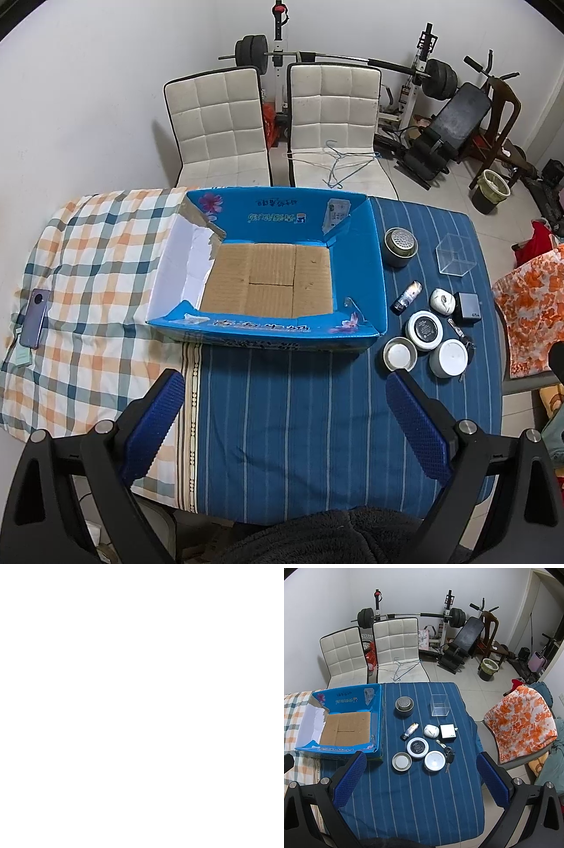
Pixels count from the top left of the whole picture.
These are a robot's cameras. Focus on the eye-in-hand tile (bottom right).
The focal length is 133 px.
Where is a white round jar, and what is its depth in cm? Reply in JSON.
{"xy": [434, 761], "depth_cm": 39.6}
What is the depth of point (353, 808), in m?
0.316
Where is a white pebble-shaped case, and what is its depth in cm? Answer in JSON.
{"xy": [431, 730], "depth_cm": 46.5}
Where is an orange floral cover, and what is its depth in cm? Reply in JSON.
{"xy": [521, 718], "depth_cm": 57.1}
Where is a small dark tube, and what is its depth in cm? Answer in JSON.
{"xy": [409, 731], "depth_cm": 47.1}
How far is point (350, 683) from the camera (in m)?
1.011
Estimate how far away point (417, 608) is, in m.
1.565
